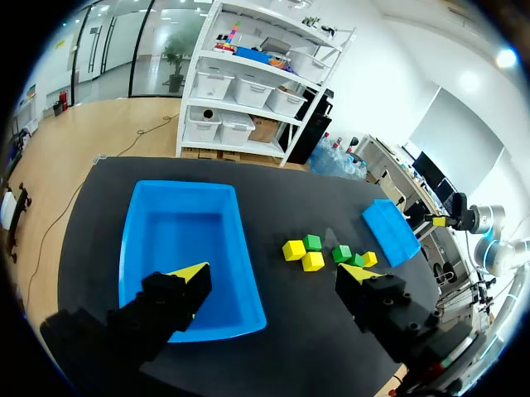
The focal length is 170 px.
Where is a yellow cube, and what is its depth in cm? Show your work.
Location: (293, 250)
Opposite edges: (283, 251), (304, 248)
Span in the image = sqrt((304 - 283)^2 + (251 - 248)^2) = 21 px
Actual span: about 3.9 cm
Depth = focal length * actual span / span in the image = 170 * 3.9 / 21 = 31.6 cm
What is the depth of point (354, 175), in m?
1.773
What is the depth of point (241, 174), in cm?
43.4
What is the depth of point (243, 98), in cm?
120.4
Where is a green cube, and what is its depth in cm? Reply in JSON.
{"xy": [341, 252], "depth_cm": 35.1}
